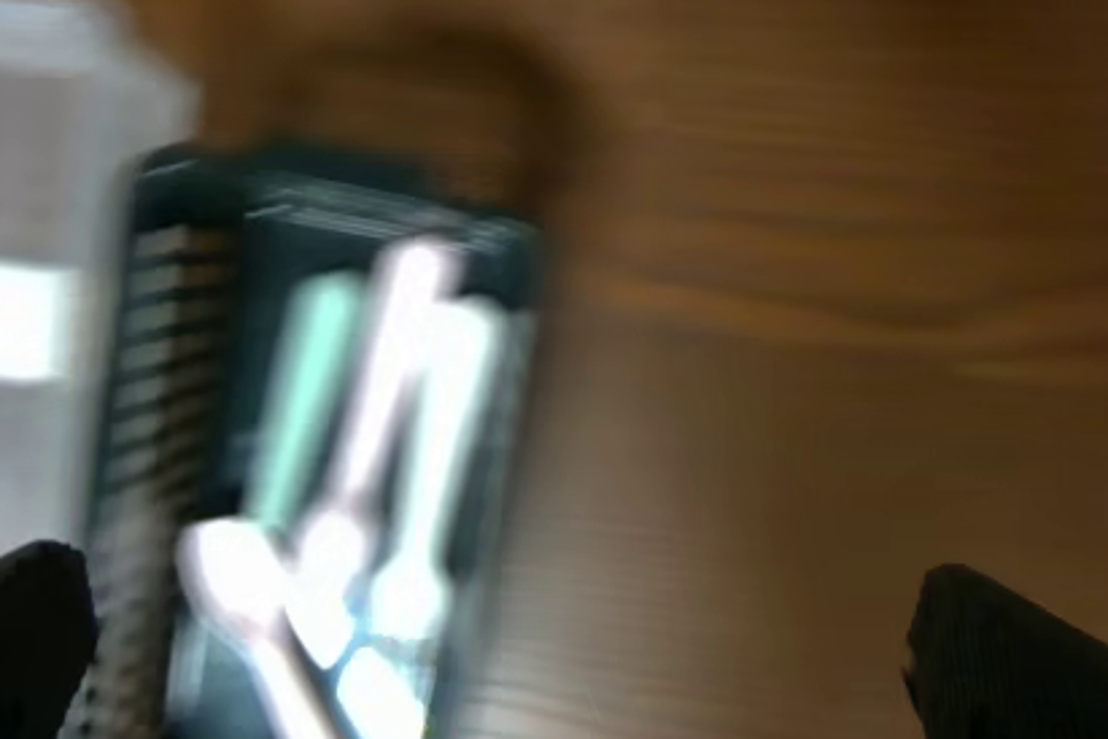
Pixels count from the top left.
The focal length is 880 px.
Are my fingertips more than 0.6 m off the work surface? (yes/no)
No.
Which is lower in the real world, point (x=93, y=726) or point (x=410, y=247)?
Point (x=410, y=247).
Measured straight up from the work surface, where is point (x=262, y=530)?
0.016 m.
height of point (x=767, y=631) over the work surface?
0.000 m.
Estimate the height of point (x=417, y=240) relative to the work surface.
0.015 m.
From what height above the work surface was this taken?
0.343 m.
